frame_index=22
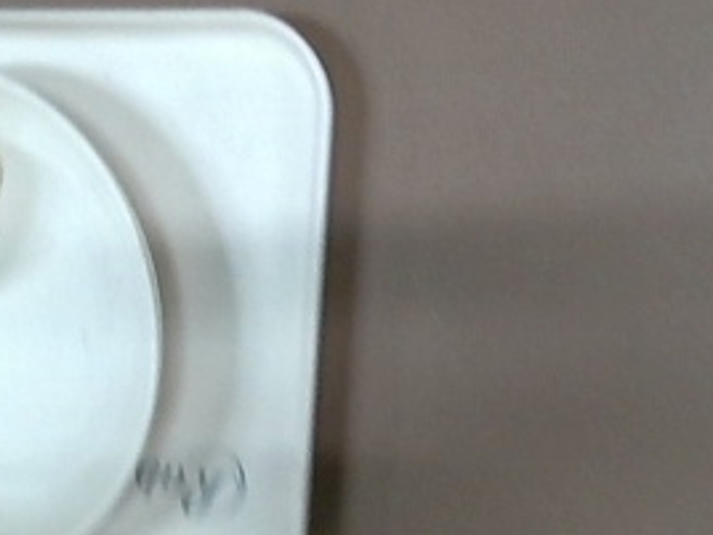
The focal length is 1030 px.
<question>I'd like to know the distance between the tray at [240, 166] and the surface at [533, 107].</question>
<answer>About 10.1 cm</answer>
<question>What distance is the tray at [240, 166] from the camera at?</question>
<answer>About 35.9 cm</answer>
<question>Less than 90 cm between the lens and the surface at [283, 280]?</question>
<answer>Yes</answer>
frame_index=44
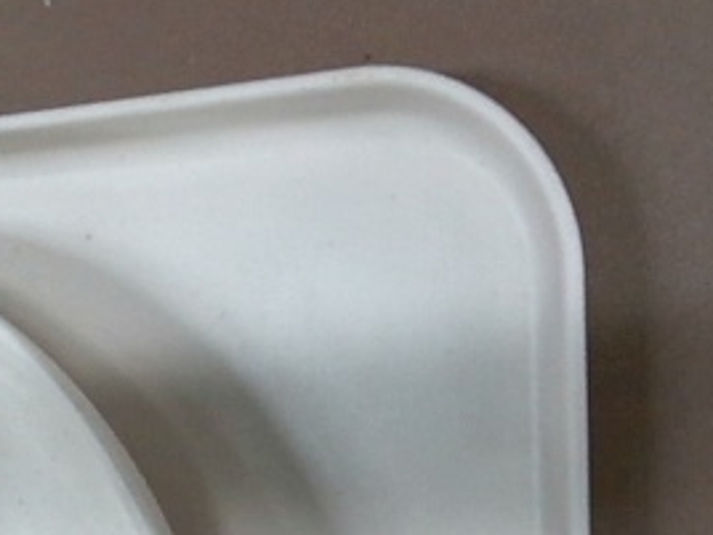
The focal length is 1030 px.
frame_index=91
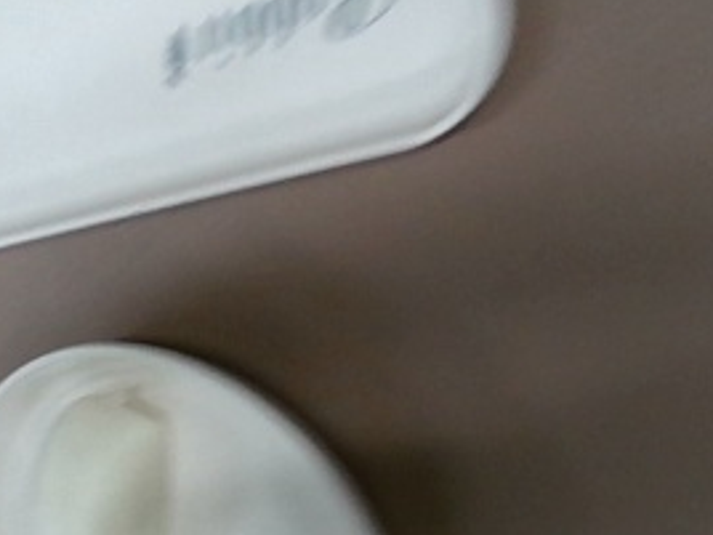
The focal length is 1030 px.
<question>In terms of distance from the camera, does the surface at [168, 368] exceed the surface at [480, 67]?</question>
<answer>Yes</answer>
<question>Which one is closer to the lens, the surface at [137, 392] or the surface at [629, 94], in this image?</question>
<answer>The surface at [629, 94]</answer>
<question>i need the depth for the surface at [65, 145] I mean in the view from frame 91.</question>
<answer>About 34.7 cm</answer>
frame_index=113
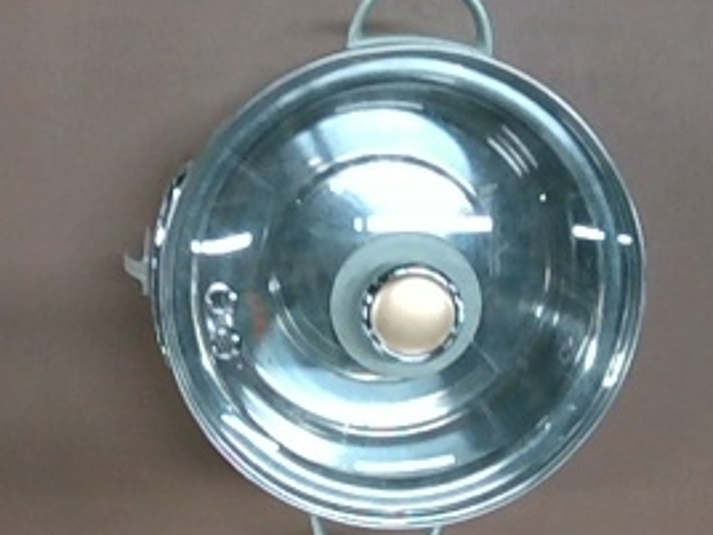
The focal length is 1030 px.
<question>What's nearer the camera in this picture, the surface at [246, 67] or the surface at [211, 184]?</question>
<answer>The surface at [211, 184]</answer>
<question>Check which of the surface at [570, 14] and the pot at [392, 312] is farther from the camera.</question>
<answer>The surface at [570, 14]</answer>
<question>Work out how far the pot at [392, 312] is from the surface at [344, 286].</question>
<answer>About 3.0 cm</answer>
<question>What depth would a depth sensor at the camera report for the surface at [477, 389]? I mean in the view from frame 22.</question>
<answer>About 34.1 cm</answer>
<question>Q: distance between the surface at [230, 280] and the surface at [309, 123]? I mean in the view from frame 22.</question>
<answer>About 6.2 cm</answer>
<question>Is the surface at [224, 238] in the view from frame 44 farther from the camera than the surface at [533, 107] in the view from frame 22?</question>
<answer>No</answer>
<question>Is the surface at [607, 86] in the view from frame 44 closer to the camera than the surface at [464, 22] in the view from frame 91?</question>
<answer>Yes</answer>
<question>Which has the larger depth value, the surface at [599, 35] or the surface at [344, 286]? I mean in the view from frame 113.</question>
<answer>The surface at [599, 35]</answer>
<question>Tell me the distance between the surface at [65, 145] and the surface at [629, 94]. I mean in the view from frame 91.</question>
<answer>About 18.5 cm</answer>
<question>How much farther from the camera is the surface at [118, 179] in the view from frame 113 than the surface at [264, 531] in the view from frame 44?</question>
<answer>44.6 cm</answer>
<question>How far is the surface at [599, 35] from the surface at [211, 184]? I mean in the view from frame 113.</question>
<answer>About 26.5 cm</answer>
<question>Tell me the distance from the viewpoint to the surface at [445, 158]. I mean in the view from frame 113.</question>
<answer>About 57.5 cm</answer>
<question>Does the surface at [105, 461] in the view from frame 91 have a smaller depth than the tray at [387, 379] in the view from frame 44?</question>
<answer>No</answer>
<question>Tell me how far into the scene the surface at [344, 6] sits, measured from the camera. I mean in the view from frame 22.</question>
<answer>About 34.8 cm</answer>
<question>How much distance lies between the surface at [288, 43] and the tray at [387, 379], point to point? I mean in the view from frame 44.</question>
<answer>About 6.3 cm</answer>
